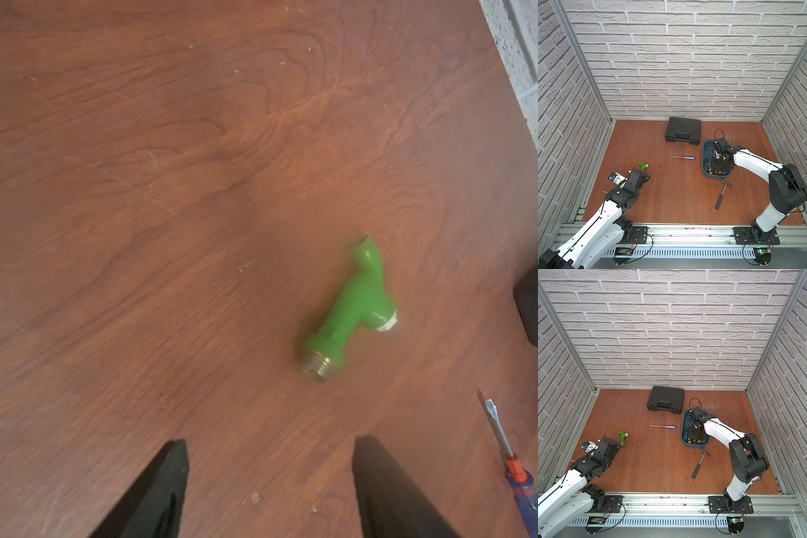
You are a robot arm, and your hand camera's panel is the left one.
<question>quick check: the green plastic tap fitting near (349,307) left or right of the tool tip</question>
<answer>Right.</answer>
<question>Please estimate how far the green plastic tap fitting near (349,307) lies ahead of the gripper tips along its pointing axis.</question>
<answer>11.2 cm.</answer>
